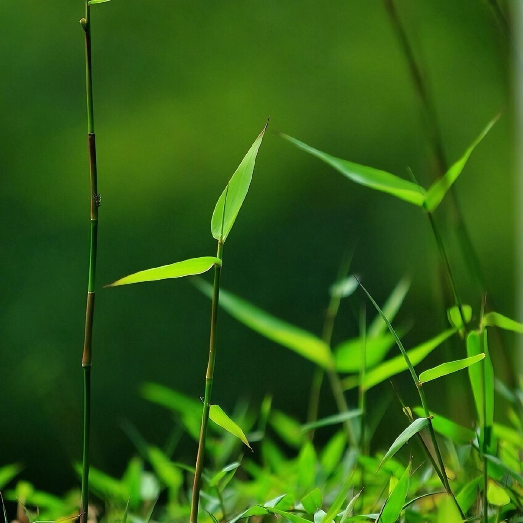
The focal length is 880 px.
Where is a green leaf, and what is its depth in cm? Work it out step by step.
Pixel: (368, 176)
Edge pixels: (280, 135), (423, 199)
Apparent size = √((423 - 280)² + (199 - 135)²) = 157 px
Actual size ≈ 10.7 cm
Distance from the camera = focal length × actual size / apparent size = 880 × 10.7 / 157 = 60.0 cm
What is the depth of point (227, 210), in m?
0.547
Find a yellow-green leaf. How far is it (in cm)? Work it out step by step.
Pixel: (235, 193)
Edge pixels: (216, 238), (267, 121)
Apparent size = √((267 - 216)² + (238 - 121)²) = 128 px
Actual size ≈ 7.9 cm
Distance from the camera = focal length × actual size / apparent size = 880 × 7.9 / 128 = 54.3 cm
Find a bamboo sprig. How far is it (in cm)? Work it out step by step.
Pixel: (421, 398)
Edge pixels: (354, 276), (463, 517)
Apparent size = √((463 - 354)² + (517 - 276)²) = 265 px
Actual size ≈ 15.9 cm
Distance from the camera = focal length × actual size / apparent size = 880 × 15.9 / 265 = 52.8 cm
